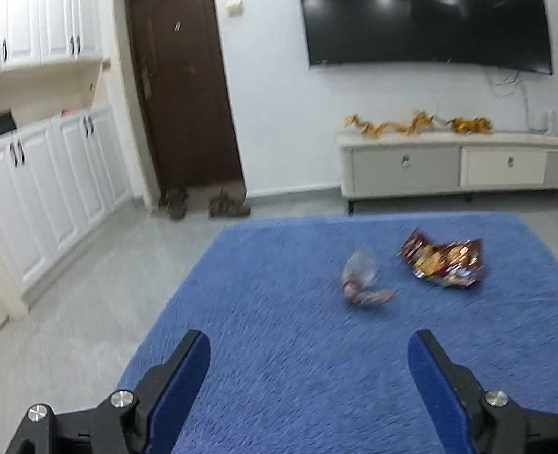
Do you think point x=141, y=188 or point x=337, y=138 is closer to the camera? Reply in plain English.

The nearer one is point x=337, y=138.

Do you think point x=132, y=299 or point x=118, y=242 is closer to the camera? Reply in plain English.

The nearer one is point x=132, y=299.

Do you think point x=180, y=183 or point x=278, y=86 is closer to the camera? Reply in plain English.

The nearer one is point x=278, y=86.

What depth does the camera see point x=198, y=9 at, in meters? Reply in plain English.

2.04 m or so.

